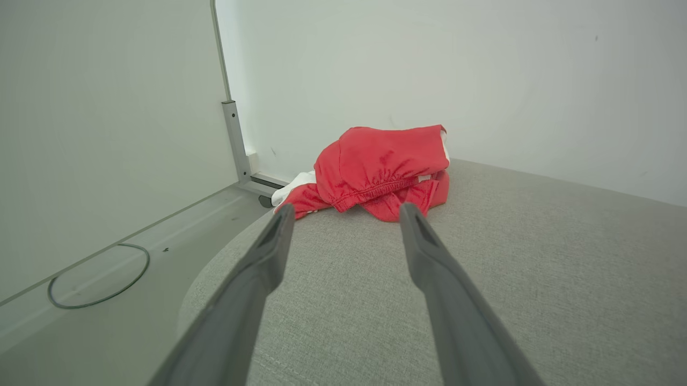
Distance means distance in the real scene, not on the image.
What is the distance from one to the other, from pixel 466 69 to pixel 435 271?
2.256ft

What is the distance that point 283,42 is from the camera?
80.0 cm

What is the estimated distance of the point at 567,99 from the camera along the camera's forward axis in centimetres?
54.9

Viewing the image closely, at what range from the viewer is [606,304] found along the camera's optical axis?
0.23 metres

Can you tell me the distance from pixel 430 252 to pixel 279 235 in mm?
50

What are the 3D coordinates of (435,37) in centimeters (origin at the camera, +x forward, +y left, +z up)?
(61.4, -21.4, 40.0)

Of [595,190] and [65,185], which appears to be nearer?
[595,190]

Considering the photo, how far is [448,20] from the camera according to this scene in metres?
0.59

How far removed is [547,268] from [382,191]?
195 mm

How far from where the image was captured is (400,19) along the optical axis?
2.069ft

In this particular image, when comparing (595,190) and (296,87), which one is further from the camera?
(296,87)

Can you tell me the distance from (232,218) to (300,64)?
23.30 inches

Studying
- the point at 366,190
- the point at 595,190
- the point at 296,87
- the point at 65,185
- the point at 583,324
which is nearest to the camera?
the point at 583,324

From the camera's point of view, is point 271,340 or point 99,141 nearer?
point 271,340

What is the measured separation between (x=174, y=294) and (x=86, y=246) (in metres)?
0.27

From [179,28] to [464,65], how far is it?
78.0cm

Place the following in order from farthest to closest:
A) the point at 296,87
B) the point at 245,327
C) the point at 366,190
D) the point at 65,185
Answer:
the point at 296,87
the point at 65,185
the point at 366,190
the point at 245,327

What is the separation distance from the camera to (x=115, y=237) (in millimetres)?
715

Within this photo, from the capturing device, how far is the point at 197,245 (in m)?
0.85

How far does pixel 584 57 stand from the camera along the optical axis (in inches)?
19.94

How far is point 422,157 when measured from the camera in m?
0.35

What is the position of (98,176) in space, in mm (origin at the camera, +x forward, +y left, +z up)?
(645, 634, 73)

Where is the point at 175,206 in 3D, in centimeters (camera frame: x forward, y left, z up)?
(84.3, 55.7, -0.4)
